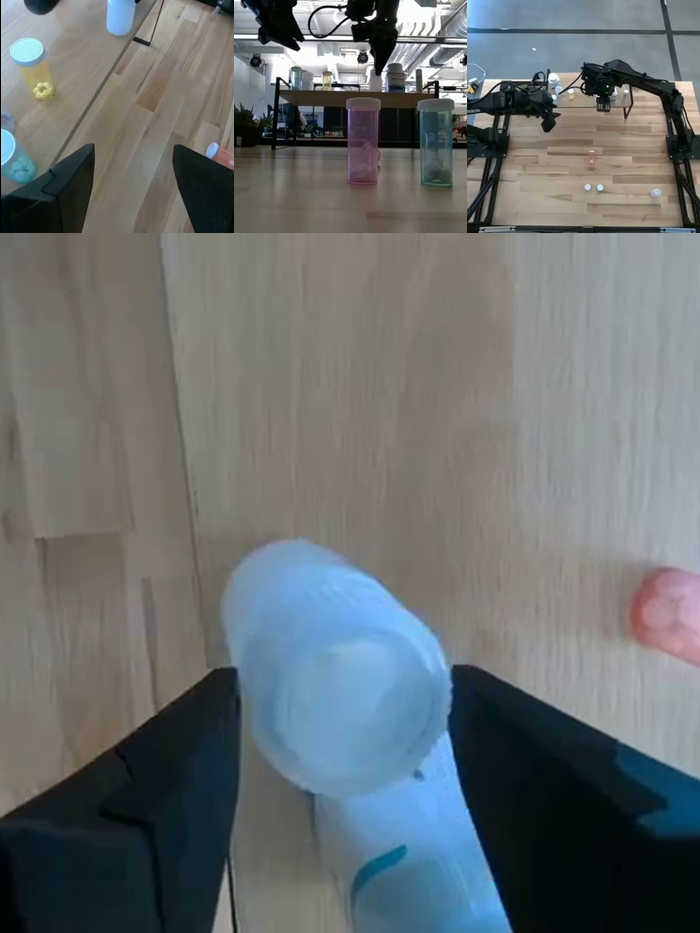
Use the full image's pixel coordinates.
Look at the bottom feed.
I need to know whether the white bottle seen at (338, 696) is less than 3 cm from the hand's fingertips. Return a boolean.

true

